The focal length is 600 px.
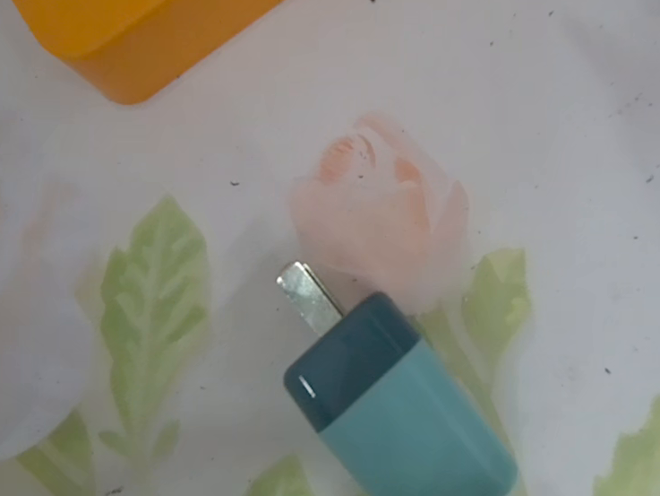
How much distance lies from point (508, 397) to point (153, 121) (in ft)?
0.383

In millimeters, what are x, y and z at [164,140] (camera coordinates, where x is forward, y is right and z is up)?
(168, -44, 27)

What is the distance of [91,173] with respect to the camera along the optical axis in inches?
6.69

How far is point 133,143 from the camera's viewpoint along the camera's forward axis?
0.169 m

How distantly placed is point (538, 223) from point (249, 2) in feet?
0.303

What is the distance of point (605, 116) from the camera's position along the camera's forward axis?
6.09 inches

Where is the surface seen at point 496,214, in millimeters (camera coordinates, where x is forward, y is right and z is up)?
(156, 45, 8)

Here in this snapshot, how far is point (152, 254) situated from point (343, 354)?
0.069 metres

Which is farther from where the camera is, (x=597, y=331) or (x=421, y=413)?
(x=597, y=331)

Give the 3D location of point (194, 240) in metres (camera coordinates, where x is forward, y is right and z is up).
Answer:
(0.165, -0.035, 0.002)

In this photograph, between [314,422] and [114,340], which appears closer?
[314,422]

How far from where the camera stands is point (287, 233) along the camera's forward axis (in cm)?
16.2

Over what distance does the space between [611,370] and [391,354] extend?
67 millimetres

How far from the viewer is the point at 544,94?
0.157 metres

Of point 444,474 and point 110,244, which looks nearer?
point 444,474

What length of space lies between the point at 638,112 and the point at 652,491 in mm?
92

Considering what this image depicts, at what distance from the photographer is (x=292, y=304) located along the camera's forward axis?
16.1 centimetres

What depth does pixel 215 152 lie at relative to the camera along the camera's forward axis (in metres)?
0.166

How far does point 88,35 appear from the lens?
5.52 inches

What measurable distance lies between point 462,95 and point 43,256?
0.119 m

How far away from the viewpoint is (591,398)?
0.149 meters
